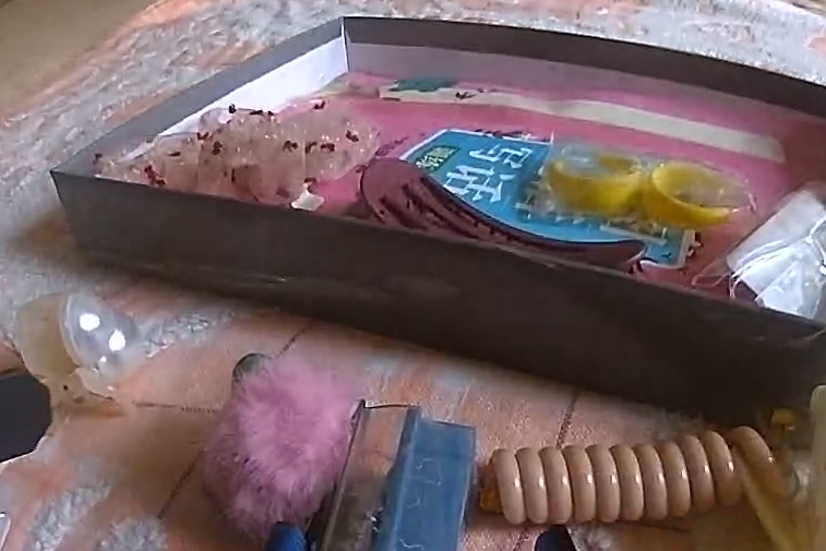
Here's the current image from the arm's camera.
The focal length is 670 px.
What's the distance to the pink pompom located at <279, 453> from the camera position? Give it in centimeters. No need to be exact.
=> 13 centimeters
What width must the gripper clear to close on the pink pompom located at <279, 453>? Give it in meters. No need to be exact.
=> 0.03 meters
